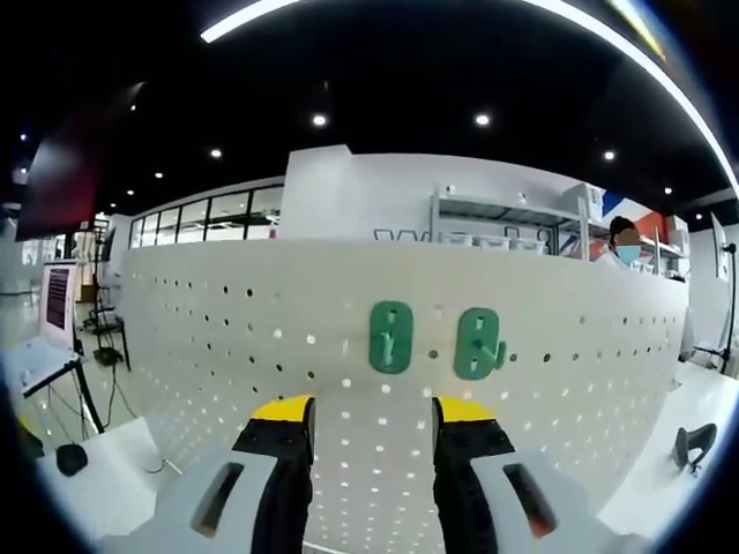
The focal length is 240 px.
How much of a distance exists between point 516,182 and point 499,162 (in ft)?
1.05

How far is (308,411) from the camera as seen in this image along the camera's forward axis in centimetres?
9.1

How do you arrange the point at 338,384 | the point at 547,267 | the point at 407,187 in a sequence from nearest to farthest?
1. the point at 547,267
2. the point at 338,384
3. the point at 407,187

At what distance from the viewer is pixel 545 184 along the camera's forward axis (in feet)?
7.27

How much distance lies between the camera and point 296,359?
0.506ft

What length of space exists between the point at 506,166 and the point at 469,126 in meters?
0.65

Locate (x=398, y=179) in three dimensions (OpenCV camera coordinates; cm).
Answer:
(28.5, -118.4, 253.0)

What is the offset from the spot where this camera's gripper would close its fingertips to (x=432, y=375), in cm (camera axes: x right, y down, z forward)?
(2.4, -0.1, 1.0)

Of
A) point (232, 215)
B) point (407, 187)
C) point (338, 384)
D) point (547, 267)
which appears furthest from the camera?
point (232, 215)

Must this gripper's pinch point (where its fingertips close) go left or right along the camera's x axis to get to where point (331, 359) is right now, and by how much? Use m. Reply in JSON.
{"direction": "left", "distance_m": 0.038}

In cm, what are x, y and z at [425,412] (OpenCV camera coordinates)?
(3.3, 8.1, 13.8)

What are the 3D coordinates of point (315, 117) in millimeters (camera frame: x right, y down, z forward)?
(-562, -1651, 1928)

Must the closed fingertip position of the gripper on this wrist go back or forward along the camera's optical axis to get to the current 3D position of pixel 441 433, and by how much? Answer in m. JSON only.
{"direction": "back", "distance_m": 0.054}

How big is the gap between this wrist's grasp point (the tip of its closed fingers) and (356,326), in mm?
42

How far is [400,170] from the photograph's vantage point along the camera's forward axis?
8.298 ft

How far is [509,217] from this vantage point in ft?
6.99

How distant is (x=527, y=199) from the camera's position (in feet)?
7.46

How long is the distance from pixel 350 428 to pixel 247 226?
394.8cm

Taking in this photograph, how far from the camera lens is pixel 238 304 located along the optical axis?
163mm

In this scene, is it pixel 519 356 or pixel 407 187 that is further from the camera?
pixel 407 187

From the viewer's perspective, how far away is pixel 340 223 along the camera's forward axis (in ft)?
8.32

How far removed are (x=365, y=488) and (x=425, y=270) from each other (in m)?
0.18

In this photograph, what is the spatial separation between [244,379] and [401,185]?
8.768 feet

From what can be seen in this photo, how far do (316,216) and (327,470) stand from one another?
8.500 feet

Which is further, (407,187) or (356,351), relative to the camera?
(407,187)

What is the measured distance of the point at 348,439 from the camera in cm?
15.0

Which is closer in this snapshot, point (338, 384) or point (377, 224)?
point (338, 384)
